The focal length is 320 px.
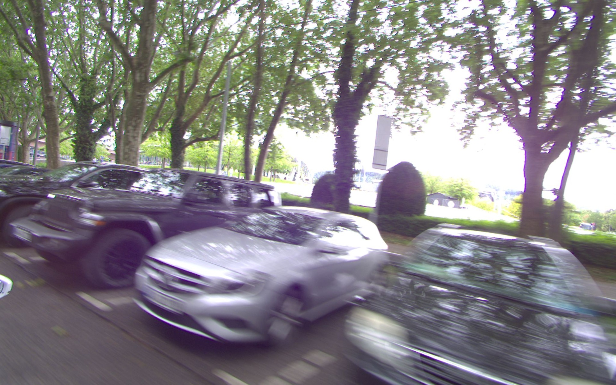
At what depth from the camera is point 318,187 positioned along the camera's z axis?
18.1 m

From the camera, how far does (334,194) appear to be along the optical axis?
15535mm

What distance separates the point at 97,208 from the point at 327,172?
12163 millimetres

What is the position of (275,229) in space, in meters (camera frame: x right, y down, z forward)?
(-0.56, 0.46, 5.30)

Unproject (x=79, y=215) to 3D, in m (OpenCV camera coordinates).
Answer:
(-3.08, 0.19, 4.24)

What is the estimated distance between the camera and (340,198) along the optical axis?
15.2 metres

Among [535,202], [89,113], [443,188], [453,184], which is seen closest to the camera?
[535,202]

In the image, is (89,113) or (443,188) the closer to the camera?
(89,113)

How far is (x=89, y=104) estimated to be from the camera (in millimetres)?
29848

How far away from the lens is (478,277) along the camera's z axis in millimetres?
3712

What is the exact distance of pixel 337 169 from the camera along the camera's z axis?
15204mm

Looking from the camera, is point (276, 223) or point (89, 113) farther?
point (89, 113)

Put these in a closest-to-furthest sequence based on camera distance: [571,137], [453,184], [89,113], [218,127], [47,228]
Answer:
[47,228] → [571,137] → [218,127] → [89,113] → [453,184]

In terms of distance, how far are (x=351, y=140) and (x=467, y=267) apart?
11812 mm

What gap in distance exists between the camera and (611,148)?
12471 mm

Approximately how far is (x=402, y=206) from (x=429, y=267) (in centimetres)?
1162

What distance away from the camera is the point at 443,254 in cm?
482

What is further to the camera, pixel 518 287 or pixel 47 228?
pixel 47 228

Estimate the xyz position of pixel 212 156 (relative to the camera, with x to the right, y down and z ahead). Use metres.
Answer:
(-16.25, -7.23, 52.86)

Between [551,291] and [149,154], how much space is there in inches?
2493

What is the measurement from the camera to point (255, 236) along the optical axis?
405cm

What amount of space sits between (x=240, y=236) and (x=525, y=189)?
11.5 metres

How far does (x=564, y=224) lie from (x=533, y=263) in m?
2.84
